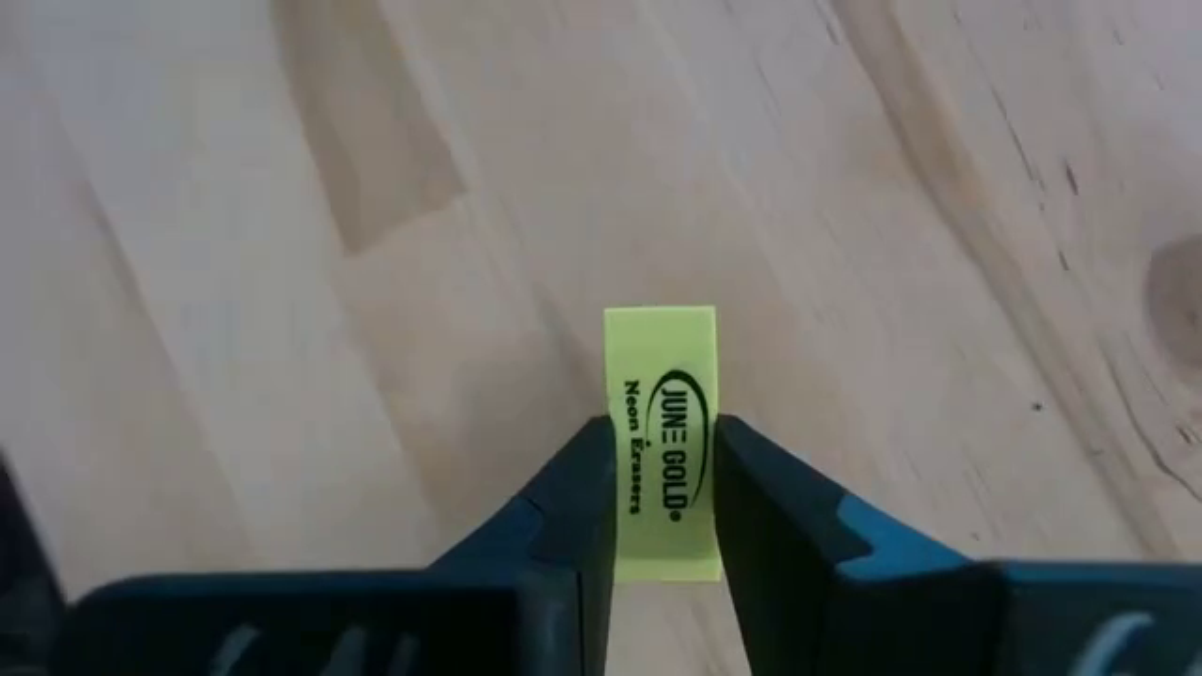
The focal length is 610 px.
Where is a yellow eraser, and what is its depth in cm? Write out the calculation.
Location: (662, 338)
Edges: (660, 309), (666, 580)
Size in pixels = √((666 − 660)² + (580 − 309)²) = 271 px
Physical size ≈ 4.4 cm
Distance = focal length × physical size / size in pixels = 610 × 4.4 / 271 = 9.9 cm
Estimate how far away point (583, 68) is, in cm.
12.7
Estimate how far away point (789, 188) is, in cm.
12.2
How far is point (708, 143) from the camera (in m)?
0.124
